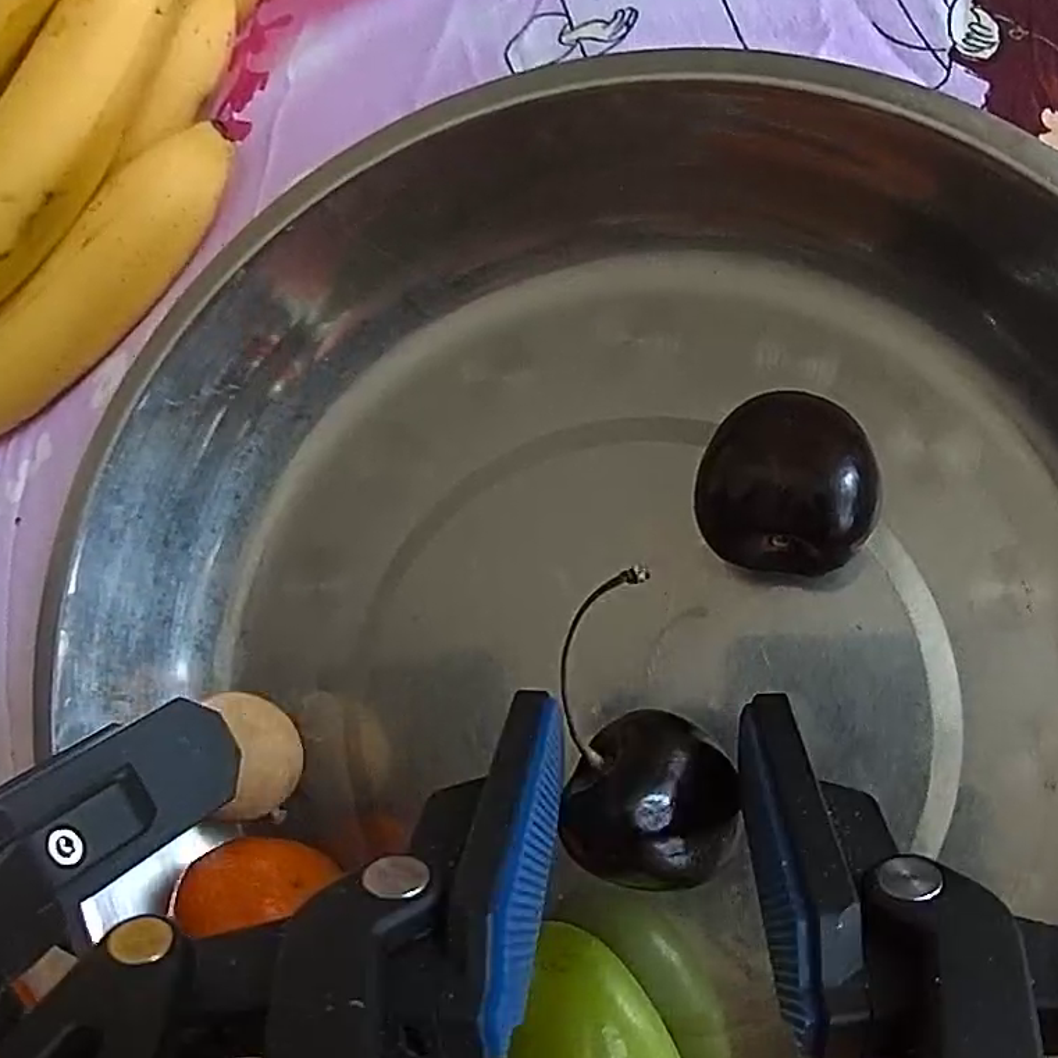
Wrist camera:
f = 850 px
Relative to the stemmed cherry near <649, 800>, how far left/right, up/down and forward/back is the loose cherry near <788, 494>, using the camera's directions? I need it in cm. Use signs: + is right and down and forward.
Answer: (2.1, -4.4, 0.8)
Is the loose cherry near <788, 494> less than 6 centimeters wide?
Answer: yes
